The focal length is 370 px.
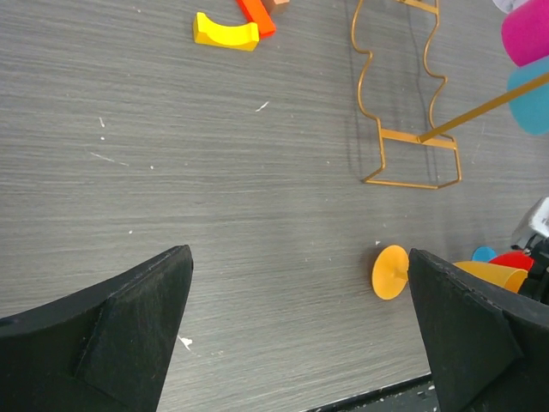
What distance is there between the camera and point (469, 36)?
687 millimetres

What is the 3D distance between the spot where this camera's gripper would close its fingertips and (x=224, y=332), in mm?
294

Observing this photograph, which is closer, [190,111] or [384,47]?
[190,111]

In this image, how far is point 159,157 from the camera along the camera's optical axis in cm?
41.7

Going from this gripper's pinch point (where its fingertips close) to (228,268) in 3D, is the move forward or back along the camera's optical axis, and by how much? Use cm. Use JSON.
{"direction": "forward", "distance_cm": 27.5}

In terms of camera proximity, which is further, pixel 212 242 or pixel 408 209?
pixel 408 209

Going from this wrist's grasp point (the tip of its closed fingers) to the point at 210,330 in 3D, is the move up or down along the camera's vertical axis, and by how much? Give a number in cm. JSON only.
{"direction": "down", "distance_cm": 11.5}

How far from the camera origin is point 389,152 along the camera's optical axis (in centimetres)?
55.0

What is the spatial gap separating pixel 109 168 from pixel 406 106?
0.442 m

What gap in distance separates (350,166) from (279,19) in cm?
22.8

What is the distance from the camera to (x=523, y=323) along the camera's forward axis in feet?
0.222

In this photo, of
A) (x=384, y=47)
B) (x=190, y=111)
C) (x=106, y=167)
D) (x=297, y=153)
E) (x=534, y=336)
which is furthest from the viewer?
(x=384, y=47)

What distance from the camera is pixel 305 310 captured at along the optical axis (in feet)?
1.478

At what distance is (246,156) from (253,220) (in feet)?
0.258

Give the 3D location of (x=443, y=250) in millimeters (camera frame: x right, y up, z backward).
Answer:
(263, -69, -557)

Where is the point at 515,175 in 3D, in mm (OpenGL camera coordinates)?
(458, 58, -666)

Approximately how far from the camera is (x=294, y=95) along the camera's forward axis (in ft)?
1.644

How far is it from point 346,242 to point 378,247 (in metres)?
0.053

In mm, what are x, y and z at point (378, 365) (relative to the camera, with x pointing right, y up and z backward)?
(137, -209, -475)

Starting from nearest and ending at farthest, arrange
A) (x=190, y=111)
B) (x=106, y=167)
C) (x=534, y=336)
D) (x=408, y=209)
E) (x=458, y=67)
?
(x=534, y=336) < (x=106, y=167) < (x=190, y=111) < (x=408, y=209) < (x=458, y=67)

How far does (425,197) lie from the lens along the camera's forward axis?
562 millimetres

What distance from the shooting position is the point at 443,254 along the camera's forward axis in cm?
55.5

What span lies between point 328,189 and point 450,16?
1.517 feet

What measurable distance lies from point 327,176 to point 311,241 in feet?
0.304

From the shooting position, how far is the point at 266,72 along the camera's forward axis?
49.1 cm

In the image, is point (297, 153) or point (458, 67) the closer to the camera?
point (297, 153)

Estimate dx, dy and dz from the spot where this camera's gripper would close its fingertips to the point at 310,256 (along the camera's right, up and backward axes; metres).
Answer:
(0.036, -0.045, -0.317)
